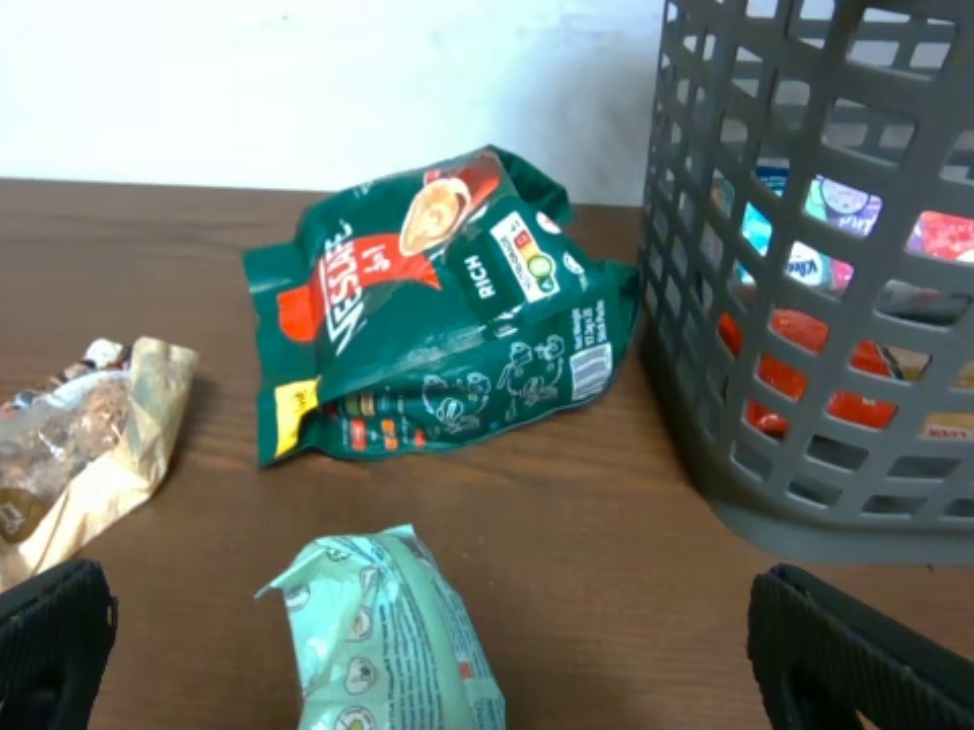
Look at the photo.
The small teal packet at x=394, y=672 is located 12cm from the end effector's fingertips.
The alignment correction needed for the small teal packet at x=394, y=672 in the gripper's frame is 1cm left and 10cm down.
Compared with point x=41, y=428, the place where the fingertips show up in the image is lower.
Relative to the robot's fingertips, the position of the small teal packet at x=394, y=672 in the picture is lower.
